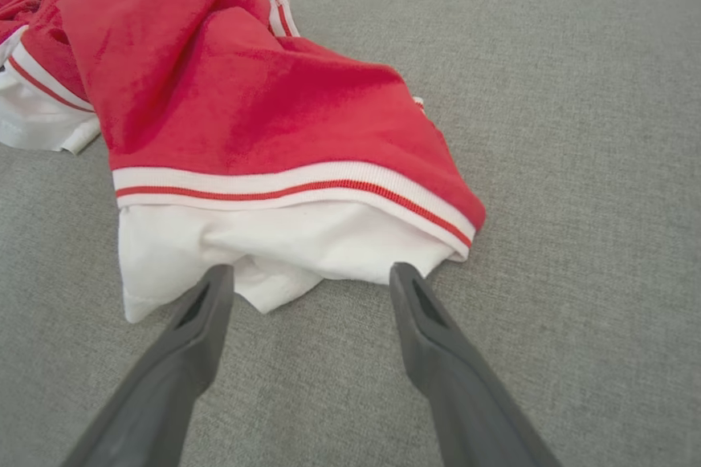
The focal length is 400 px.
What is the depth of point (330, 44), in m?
0.25
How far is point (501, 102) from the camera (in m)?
0.19
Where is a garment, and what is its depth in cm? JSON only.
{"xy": [287, 179], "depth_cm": 15.5}
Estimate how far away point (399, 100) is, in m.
0.16
